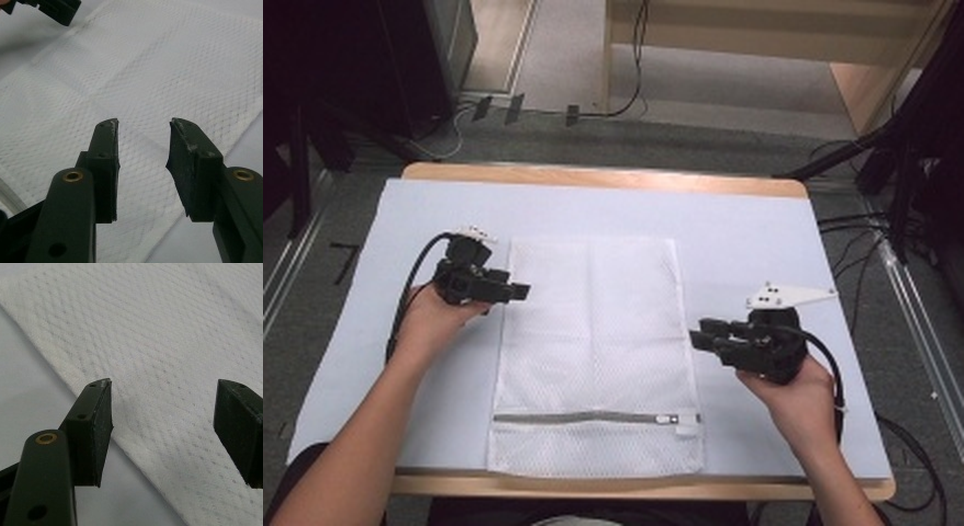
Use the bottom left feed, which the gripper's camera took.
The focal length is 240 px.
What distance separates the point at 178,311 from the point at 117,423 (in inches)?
3.62

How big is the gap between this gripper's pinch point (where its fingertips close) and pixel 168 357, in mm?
50

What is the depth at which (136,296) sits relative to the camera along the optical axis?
166 mm

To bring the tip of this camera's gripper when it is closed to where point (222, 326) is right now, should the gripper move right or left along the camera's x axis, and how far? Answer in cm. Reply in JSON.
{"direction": "right", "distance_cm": 5.3}

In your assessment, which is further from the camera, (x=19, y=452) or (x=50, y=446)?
(x=19, y=452)

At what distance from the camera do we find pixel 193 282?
0.592 ft

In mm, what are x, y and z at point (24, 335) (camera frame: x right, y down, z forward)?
(-62, -34, 141)

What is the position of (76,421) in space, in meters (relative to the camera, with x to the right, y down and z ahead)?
(-0.017, 0.008, 0.074)

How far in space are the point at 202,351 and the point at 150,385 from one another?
0.046m

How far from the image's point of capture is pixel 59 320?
0.148 meters

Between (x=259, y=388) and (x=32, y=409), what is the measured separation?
0.469ft

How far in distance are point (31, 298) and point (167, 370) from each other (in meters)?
0.096

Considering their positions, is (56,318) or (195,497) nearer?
(195,497)

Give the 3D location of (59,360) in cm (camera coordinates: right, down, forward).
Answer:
(-4.2, -2.0, 14.0)

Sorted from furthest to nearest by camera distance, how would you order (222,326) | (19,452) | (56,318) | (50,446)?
(222,326), (56,318), (19,452), (50,446)

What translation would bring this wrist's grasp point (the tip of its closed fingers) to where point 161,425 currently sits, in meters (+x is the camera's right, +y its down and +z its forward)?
(0.003, 0.016, 0.024)

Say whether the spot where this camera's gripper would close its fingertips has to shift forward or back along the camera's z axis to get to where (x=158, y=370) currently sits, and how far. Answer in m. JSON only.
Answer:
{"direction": "forward", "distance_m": 0.037}

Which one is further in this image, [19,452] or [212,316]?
[212,316]

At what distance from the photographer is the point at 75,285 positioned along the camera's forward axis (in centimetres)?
15.9

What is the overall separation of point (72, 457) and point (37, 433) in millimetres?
13

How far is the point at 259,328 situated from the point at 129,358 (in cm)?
10.7

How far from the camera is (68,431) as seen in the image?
2.96 inches

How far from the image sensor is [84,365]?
141 mm

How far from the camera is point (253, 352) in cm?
16.8

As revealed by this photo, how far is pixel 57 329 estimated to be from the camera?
0.479 feet

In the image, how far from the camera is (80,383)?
137 mm

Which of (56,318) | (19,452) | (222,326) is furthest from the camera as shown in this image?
(222,326)
